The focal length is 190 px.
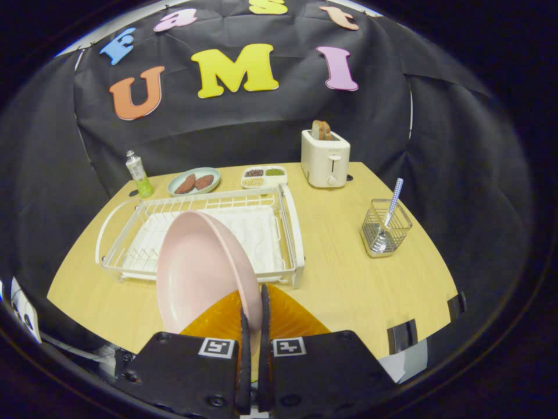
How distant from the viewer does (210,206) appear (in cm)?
49.4

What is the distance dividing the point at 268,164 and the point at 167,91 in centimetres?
60.9

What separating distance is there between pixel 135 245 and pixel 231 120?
641 mm

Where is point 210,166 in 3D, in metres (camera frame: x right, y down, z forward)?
(-0.305, -0.226, 0.792)

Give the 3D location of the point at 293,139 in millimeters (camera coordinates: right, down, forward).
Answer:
(69, -346, 765)

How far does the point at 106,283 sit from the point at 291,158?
0.857 m

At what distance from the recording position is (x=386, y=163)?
862 mm

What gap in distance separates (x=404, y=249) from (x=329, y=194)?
0.302m

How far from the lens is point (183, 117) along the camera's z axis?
24.57 inches

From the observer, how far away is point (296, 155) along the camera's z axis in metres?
0.811

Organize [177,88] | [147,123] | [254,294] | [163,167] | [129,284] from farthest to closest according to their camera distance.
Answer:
[163,167] → [147,123] → [177,88] → [129,284] → [254,294]

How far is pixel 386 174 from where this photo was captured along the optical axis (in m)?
0.903

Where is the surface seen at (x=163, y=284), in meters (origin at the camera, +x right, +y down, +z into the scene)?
(-0.150, 0.115, 0.193)

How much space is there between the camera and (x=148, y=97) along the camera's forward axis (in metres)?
0.512

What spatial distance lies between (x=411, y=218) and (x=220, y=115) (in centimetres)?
81.3

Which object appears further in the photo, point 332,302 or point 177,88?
point 177,88

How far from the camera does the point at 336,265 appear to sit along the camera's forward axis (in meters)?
0.349

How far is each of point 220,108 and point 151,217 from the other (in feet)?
1.821

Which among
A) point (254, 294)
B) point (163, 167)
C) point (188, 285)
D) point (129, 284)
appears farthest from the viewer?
point (163, 167)

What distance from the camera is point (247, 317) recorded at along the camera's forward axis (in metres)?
0.096

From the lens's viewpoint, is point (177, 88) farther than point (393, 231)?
Yes

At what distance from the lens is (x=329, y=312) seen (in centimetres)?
25.5
